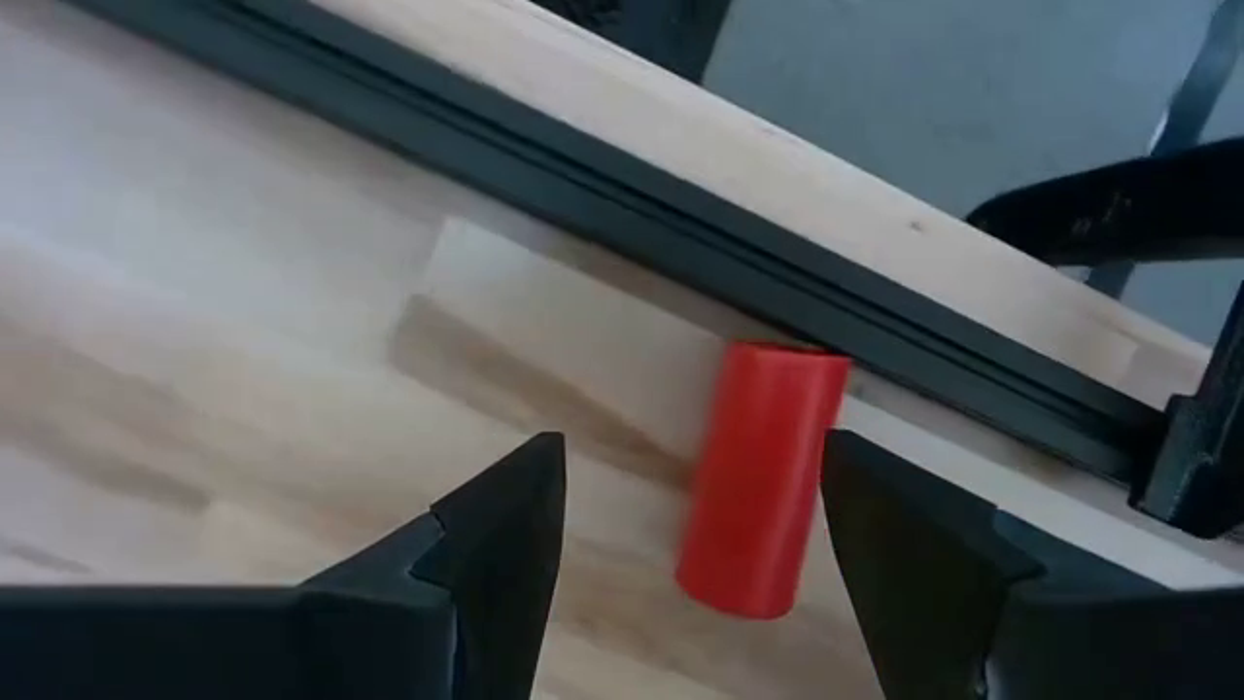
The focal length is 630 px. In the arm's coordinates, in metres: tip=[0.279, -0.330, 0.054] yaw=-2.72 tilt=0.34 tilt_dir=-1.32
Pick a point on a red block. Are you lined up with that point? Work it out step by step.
Red block: at (760, 479)
Spot straight below the gripper: (656, 420)
Error right in the image: about 0.021 m
Error up in the image: about -0.010 m
Image right, in the arm's axes = (cos(yaw), sin(yaw)) = (cos(-2.72), sin(-2.72)) = (-0.912, -0.409)
Image up, in the arm's axes = (-sin(yaw), cos(yaw)) = (0.409, -0.912)
Move = error right * image right + error up * image up = 0.021 * (-0.912, -0.409) + (-0.010) * (0.409, -0.912) = (-0.023, 0.001) m
New position = tip + move = (0.279, -0.330) + (-0.023, 0.001) = (0.256, -0.329) m
Length of the move = sqrt((-0.023)^2 + 0.001^2) = 0.023 m
Lined up (within 0.02 m)? 0.023 >= 0.02, so no
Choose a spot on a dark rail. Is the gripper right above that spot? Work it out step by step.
Dark rail: at (642, 205)
Spot straight below the gripper: (656, 420)
Error right in the image: about -0.005 m
Error up in the image: about 0.052 m
Image right, in the arm's axes = (cos(yaw), sin(yaw)) = (cos(-2.72), sin(-2.72)) = (-0.912, -0.409)
Image up, in the arm's axes = (-sin(yaw), cos(yaw)) = (0.409, -0.912)
Move = error right * image right + error up * image up = -0.005 * (-0.912, -0.409) + 0.052 * (0.409, -0.912) = (0.026, -0.045) m
New position = tip + move = (0.279, -0.330) + (0.026, -0.045) = (0.305, -0.375) m
Length of the move = sqrt(0.026^2 + (-0.045)^2) = 0.052 m
Lined up (within 0.02 m)? 0.052 >= 0.02, so no
